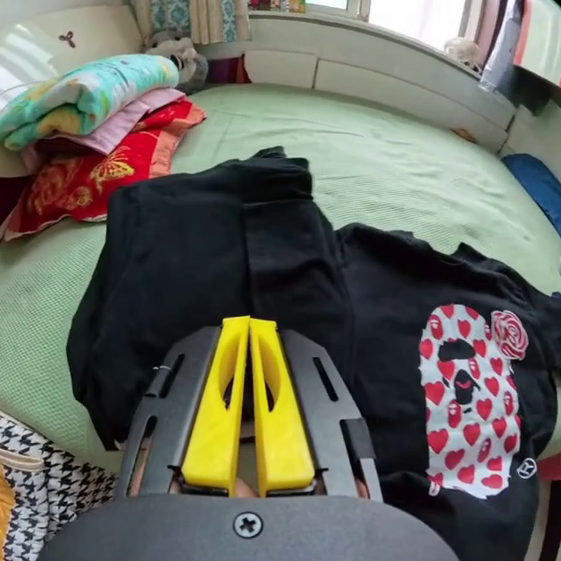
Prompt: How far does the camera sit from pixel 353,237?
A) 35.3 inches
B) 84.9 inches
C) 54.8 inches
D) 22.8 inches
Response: D

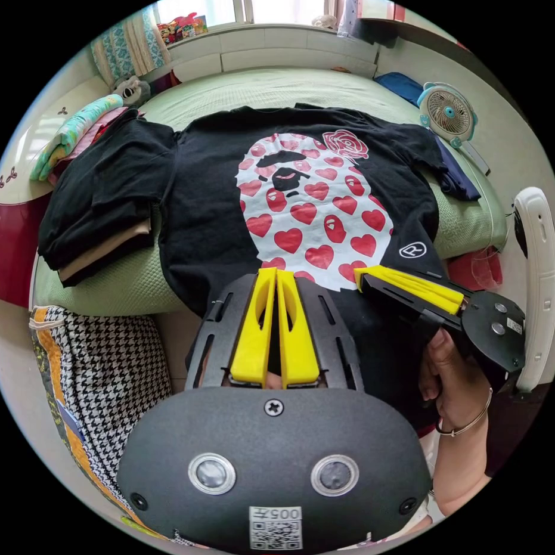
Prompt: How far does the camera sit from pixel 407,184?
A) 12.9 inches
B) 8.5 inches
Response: A

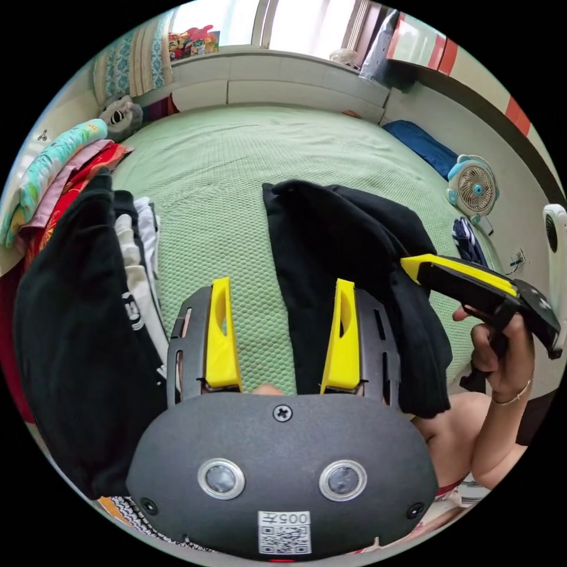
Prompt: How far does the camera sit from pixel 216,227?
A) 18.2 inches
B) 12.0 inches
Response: B

